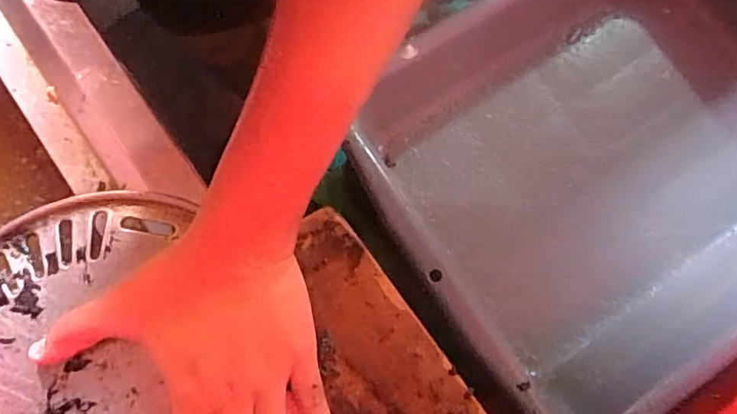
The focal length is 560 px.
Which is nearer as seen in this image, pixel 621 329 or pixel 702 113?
pixel 621 329

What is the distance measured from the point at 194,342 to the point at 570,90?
584 millimetres

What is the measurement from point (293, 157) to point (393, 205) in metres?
0.202

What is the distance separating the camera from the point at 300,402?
0.308 meters

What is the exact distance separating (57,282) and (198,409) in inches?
4.52

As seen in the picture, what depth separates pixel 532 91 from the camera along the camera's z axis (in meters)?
0.676

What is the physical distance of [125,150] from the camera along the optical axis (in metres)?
0.380

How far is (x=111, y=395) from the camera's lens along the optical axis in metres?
0.309

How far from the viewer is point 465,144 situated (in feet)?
2.112

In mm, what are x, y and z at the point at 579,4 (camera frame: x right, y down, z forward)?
(263, -252, 674)

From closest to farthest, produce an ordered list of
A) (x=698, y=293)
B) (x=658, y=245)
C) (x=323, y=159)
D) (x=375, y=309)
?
1. (x=323, y=159)
2. (x=375, y=309)
3. (x=698, y=293)
4. (x=658, y=245)

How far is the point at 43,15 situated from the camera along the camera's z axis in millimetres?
391

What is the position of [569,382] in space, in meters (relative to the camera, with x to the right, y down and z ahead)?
(0.191, 0.166, 0.546)

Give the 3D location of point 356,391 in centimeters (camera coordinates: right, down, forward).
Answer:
(-0.7, 10.4, 32.9)

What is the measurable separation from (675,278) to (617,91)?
244 millimetres

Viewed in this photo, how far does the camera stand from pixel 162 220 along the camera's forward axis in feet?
1.116

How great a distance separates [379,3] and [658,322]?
49.4cm

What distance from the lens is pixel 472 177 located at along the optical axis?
0.642 m

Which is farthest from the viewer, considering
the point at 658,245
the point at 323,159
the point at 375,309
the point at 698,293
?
the point at 658,245

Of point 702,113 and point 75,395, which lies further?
point 702,113

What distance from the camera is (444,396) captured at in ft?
1.077

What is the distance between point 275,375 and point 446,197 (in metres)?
0.375

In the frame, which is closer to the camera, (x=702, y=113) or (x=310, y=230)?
(x=310, y=230)
